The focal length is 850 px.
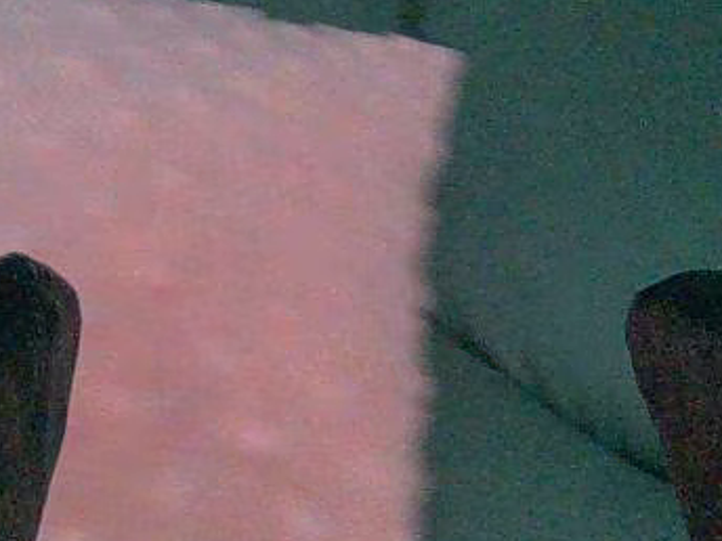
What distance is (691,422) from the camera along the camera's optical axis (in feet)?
0.31

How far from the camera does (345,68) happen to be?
0.27 metres

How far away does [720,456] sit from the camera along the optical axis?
3.54 inches

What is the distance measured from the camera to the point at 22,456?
7.9 centimetres

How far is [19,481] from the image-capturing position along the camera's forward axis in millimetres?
79

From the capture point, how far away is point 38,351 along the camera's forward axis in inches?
3.35

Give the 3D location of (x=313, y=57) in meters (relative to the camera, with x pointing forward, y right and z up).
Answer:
(0.262, -0.015, 0.066)

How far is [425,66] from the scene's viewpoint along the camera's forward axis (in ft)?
1.02

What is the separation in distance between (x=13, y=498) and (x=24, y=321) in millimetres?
17

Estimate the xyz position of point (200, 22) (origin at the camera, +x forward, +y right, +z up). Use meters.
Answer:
(0.239, -0.046, 0.072)

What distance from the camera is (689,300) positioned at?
0.10m

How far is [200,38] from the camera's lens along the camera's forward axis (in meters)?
0.23

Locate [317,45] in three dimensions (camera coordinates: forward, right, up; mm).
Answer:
(270, -14, 73)
